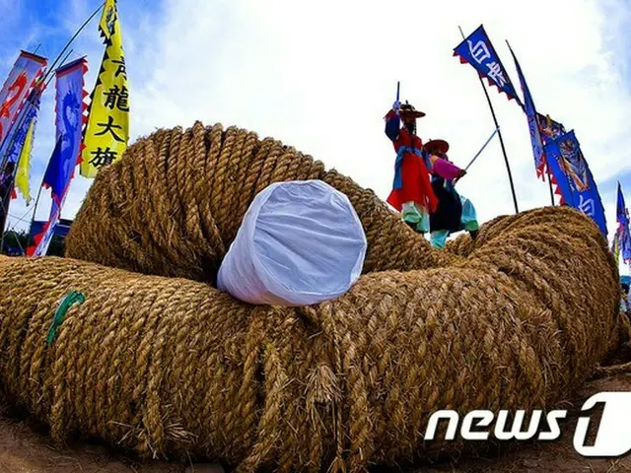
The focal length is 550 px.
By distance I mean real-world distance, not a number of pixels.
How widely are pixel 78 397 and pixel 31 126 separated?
336 inches

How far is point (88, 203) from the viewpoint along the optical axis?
86.4 inches

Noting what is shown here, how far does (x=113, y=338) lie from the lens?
1.48 m

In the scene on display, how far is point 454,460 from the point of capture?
1555mm

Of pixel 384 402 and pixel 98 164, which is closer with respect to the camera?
pixel 384 402

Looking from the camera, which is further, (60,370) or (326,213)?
(60,370)

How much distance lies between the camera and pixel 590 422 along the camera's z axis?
1792 millimetres

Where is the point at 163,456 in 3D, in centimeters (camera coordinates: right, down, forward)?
(-40, 57, 142)

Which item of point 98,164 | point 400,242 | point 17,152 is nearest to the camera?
point 400,242

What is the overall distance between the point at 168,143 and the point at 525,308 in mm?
1463

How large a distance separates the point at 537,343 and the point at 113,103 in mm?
6643

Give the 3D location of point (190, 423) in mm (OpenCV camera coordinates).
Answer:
(-321, 482, 1405)

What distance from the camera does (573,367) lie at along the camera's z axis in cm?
178

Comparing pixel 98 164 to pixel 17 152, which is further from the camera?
pixel 17 152

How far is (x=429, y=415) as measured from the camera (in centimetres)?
146

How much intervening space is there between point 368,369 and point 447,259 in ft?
3.19

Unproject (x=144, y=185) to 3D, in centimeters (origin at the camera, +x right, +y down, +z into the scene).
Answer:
(-64, -19, 205)

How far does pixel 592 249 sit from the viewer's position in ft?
6.93

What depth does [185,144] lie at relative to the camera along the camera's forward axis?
214 cm

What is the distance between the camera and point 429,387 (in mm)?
1455

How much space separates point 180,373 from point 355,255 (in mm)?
561

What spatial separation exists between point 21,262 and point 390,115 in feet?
10.3

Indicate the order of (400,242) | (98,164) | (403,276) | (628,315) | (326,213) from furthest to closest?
(98,164), (628,315), (400,242), (403,276), (326,213)
